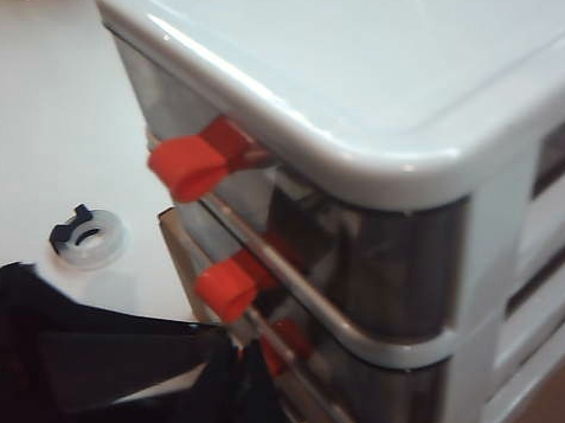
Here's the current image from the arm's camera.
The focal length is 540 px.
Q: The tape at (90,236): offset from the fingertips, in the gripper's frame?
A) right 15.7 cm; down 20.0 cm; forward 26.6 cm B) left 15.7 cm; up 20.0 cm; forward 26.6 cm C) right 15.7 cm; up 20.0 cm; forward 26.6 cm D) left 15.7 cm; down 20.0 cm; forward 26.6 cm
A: D
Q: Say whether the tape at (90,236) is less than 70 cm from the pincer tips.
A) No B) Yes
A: B
